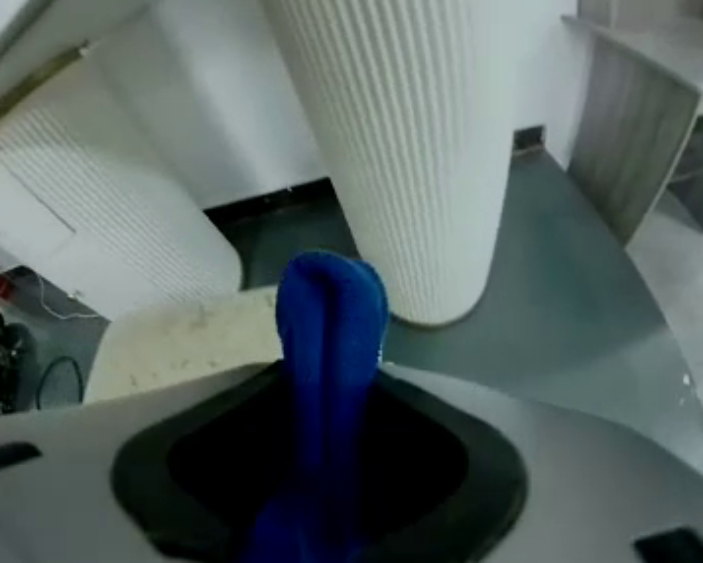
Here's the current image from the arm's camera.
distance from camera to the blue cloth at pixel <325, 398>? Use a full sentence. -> Measured from the camera, the blue cloth at pixel <325, 398> is 9.6 centimetres away.
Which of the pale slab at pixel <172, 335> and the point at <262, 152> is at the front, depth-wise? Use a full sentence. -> In the depth comparison of the pale slab at pixel <172, 335> and the point at <262, 152>, the closer one is the pale slab at pixel <172, 335>.
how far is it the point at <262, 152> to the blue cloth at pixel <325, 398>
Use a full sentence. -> The distance separating the point at <262, 152> and the blue cloth at pixel <325, 398> is roughly 85.2 centimetres.
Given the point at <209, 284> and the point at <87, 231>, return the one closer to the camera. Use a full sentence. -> Between the point at <87, 231> and the point at <209, 284>, the nearer to the camera turns out to be the point at <87, 231>.
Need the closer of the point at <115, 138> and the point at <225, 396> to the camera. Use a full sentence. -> Measured from the camera, the closer of the point at <115, 138> and the point at <225, 396> is the point at <225, 396>.
